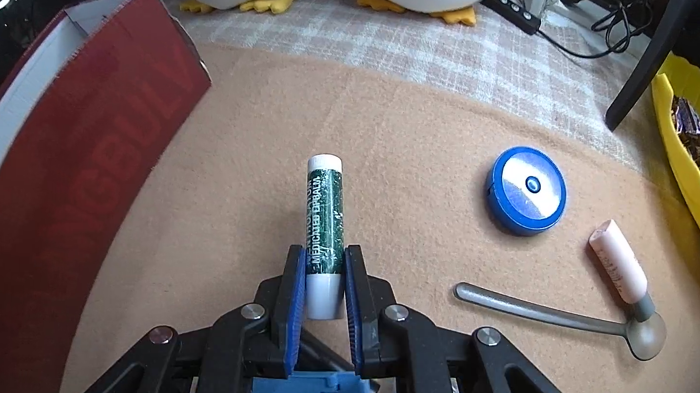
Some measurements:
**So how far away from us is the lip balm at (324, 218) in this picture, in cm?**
Depth: 11.8cm.

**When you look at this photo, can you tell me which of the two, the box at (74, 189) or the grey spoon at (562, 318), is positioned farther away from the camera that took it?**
The box sits farther back.

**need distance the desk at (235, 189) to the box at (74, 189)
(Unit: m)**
roughly 0.103m

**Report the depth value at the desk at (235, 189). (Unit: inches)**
Roughly 6.8in.

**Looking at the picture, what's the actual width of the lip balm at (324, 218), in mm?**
Approximately 15mm.

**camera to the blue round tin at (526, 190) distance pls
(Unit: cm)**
I'd say 13.2cm.

